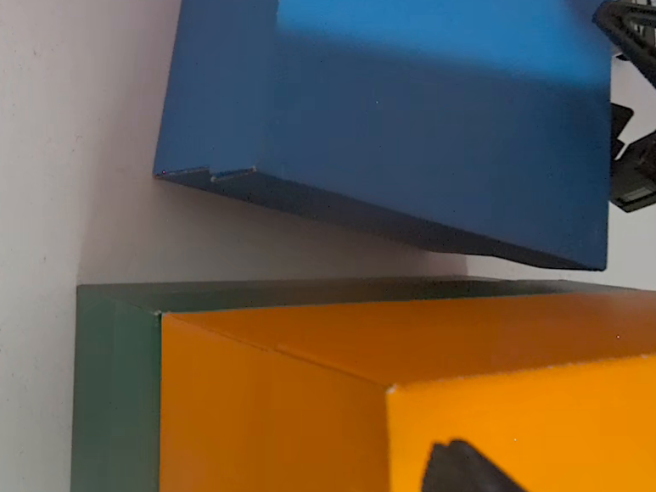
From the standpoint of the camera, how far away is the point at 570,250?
397 millimetres

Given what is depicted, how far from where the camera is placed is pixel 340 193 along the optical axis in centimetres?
27.9

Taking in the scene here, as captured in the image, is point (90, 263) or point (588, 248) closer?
point (90, 263)

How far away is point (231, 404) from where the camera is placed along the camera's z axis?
176 millimetres

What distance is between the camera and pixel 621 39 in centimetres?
38.8

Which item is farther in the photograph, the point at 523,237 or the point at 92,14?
the point at 523,237

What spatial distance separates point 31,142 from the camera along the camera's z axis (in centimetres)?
29.0

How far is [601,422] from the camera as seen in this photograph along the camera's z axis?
189 mm

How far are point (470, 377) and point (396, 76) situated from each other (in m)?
0.18

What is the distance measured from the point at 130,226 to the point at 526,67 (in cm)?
24.5

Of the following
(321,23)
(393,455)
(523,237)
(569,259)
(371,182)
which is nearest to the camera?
(393,455)

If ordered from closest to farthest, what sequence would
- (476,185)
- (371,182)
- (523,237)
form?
1. (371,182)
2. (476,185)
3. (523,237)

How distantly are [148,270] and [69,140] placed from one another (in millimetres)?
90

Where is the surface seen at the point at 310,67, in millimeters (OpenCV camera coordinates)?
(-8, -77, 265)

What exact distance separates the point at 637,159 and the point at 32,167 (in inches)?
15.37

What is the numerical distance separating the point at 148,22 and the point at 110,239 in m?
0.13

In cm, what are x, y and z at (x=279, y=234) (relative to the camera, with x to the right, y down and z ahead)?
(-3.5, -0.8, 40.6)

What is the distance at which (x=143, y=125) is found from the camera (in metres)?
0.34

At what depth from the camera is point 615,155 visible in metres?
0.48

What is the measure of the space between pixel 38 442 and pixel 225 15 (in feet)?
0.80

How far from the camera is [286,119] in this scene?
25.7 centimetres

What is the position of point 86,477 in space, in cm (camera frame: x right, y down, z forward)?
(-12.1, 11.0, 28.6)

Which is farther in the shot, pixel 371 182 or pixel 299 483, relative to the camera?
pixel 371 182
